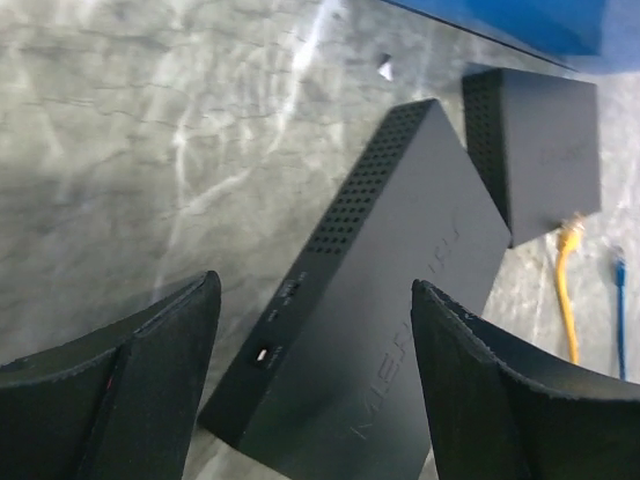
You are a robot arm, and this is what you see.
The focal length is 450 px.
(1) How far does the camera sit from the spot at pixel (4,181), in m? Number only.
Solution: 0.115
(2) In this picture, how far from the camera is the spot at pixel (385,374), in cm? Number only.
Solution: 18.0
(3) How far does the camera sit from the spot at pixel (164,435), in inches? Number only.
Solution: 4.2
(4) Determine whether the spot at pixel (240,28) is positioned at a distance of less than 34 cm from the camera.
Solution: yep
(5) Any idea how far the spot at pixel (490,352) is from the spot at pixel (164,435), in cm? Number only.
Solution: 7.5
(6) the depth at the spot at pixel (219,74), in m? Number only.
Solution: 0.154
